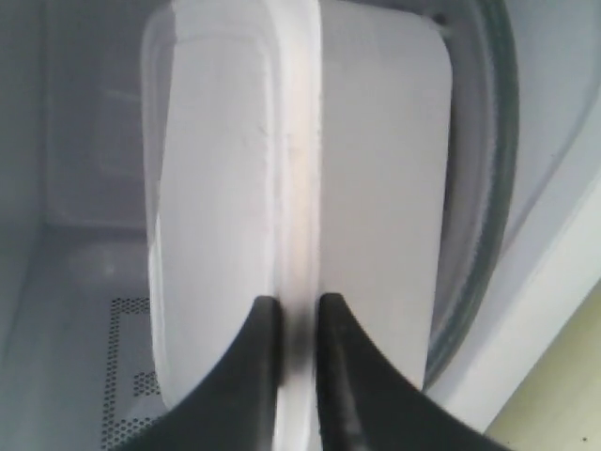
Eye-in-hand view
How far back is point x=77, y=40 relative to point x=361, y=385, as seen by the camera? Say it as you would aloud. two hundred sixty-five millimetres
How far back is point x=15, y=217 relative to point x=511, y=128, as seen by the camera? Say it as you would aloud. two hundred millimetres
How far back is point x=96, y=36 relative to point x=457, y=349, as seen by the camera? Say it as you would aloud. one hundred seventy-nine millimetres
